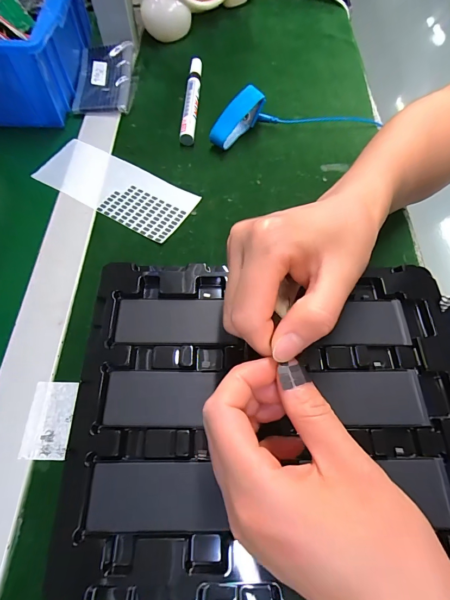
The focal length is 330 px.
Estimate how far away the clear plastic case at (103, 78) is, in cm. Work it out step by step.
Edge pixels: (102, 46), (102, 111)
Physical size across the line of sight: about 7.7 cm
Size in the image = 111 - 46 = 65 px
Depth = focal length * physical size / size in the image = 330 * 7.7 / 65 = 39.1 cm
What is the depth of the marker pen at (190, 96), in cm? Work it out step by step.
Edge pixels: (196, 57), (186, 146)
Physical size across the line of sight: about 10.4 cm
Size in the image = sqrt((196 - 186)^2 + (146 - 57)^2) = 90 px
Depth = focal length * physical size / size in the image = 330 * 10.4 / 90 = 38.1 cm
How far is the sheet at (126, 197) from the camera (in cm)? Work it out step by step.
Edge pixels: (48, 160), (182, 223)
Physical size across the line of sight: about 14.4 cm
Size in the image = sqrt((182 - 48)^2 + (223 - 160)^2) = 148 px
Depth = focal length * physical size / size in the image = 330 * 14.4 / 148 = 32.1 cm
